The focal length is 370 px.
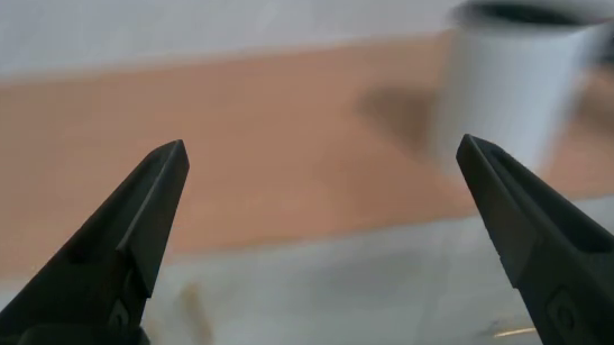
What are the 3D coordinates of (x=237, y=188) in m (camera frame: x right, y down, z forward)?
(-0.089, 0.020, 0.461)

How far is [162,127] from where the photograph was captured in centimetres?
58.1

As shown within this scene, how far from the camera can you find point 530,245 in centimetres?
8.8

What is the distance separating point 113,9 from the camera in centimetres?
73.7

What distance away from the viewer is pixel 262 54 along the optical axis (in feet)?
2.76

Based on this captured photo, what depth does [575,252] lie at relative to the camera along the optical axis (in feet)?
0.25

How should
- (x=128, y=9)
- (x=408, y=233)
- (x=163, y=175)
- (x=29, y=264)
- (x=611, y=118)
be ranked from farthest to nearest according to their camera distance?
(x=128, y=9) → (x=611, y=118) → (x=408, y=233) → (x=29, y=264) → (x=163, y=175)

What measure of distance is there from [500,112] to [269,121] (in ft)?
1.10

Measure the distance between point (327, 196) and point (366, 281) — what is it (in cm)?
16.4

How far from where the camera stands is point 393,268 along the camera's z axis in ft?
1.71

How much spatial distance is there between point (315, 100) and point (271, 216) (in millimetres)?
298

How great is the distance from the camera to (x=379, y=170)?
1.603ft

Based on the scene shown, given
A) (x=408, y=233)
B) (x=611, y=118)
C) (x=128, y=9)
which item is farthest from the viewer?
(x=128, y=9)

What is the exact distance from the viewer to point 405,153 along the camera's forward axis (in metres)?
0.52

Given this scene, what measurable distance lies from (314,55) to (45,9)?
1.879ft

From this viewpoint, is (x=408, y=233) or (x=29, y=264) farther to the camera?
(x=408, y=233)

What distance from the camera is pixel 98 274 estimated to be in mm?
73

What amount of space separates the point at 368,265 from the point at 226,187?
222 millimetres

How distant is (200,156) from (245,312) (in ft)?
0.77

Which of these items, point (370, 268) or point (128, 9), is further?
point (128, 9)

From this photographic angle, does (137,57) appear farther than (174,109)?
Yes

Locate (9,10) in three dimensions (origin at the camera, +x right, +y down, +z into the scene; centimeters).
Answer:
(-60.5, -32.9, 70.0)

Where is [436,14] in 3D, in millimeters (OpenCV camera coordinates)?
(322, -396, 895)
